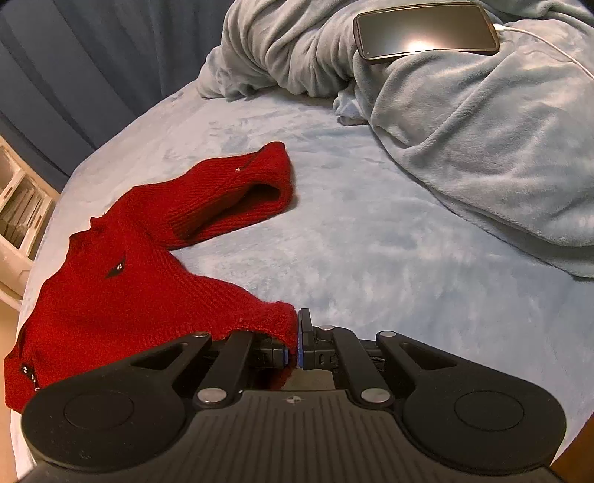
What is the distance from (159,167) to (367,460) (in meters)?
0.676

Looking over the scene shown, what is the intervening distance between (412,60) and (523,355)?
29.0cm

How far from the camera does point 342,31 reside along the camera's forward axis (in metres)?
0.273

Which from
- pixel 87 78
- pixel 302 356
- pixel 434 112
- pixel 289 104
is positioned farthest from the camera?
pixel 87 78

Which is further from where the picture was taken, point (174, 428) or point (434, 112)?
point (434, 112)

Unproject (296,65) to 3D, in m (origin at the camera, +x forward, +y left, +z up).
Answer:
(0.402, -0.001, 0.317)

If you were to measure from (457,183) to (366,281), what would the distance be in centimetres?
13.4

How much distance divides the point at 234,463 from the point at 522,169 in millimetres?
267

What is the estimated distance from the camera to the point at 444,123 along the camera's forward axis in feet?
0.690

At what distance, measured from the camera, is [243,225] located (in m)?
0.353

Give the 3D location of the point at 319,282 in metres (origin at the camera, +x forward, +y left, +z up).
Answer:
(0.271, -0.024, -0.032)

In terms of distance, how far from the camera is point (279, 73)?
0.462 m

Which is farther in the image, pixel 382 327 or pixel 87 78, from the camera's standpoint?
pixel 87 78

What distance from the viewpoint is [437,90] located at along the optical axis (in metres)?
0.205

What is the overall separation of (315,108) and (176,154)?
337mm

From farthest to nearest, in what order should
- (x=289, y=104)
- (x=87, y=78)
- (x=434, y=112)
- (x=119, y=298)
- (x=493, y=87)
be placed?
(x=87, y=78) > (x=289, y=104) > (x=119, y=298) > (x=434, y=112) > (x=493, y=87)

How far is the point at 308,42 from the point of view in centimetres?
34.9

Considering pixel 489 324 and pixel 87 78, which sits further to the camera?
pixel 87 78

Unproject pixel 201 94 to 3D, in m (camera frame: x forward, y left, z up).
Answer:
(0.795, 0.316, 0.524)

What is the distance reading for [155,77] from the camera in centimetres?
95.9

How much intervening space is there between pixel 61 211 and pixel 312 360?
3.913 feet

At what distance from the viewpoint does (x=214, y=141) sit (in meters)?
0.544

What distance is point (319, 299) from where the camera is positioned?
0.260 meters
